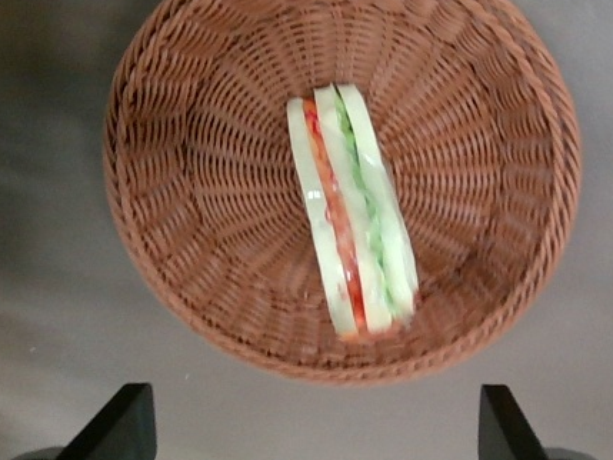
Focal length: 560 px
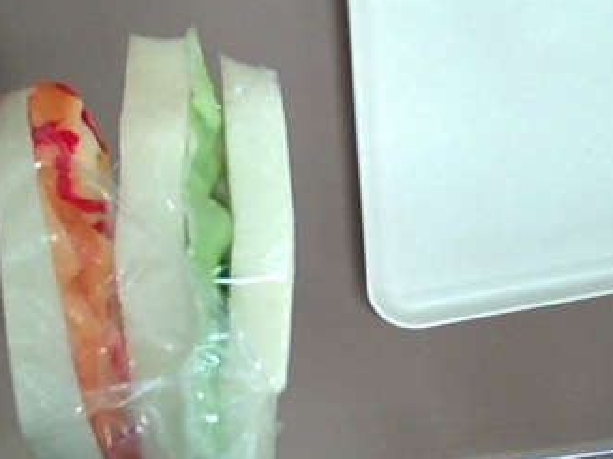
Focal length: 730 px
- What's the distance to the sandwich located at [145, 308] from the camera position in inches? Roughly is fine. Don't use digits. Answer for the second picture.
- four inches
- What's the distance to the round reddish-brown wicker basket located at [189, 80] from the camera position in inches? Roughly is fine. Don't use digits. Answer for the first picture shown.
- fourteen inches
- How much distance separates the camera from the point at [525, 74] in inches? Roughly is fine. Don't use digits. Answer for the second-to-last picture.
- eleven inches
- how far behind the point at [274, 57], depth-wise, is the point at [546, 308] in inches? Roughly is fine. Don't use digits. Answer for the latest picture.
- four inches
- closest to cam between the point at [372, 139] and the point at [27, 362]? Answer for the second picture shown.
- the point at [27, 362]
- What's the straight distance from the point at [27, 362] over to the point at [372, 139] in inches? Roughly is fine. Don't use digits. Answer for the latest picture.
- twelve inches
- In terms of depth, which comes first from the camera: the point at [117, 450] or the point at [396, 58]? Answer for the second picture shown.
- the point at [117, 450]
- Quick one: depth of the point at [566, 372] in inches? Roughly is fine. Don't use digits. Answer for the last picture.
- twenty inches
